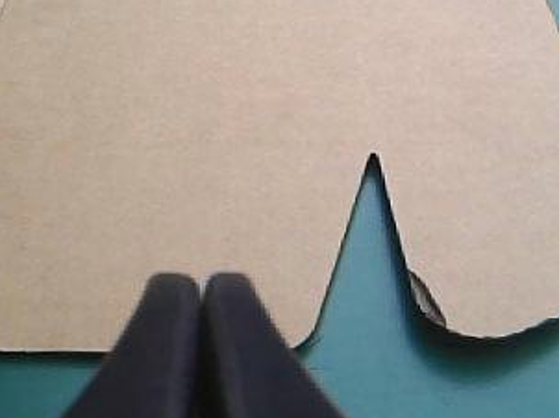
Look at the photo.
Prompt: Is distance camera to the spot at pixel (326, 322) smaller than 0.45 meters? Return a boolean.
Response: True

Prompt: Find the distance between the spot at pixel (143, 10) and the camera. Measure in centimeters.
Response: 44.1 centimeters

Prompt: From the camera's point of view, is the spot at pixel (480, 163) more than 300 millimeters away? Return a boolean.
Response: True

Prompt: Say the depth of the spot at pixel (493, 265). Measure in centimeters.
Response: 34.6 centimeters

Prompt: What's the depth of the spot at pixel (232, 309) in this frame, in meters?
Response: 0.108 meters

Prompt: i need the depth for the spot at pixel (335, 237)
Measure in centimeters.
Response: 35.0 centimeters

